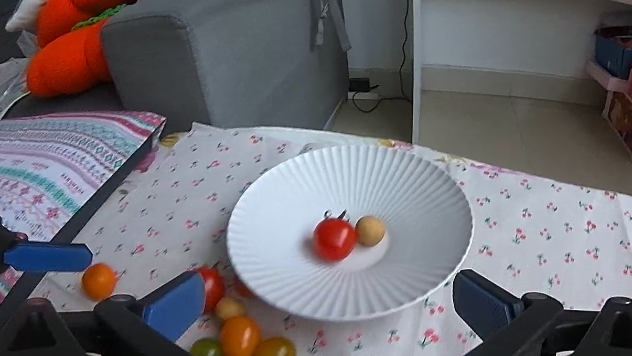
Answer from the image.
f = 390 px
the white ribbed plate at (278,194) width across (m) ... 0.209
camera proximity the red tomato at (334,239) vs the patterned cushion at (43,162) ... red tomato
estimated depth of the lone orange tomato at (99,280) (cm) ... 32.2
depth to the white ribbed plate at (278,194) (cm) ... 38.6
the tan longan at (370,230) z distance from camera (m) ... 0.343
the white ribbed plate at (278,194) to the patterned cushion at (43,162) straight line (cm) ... 34.3
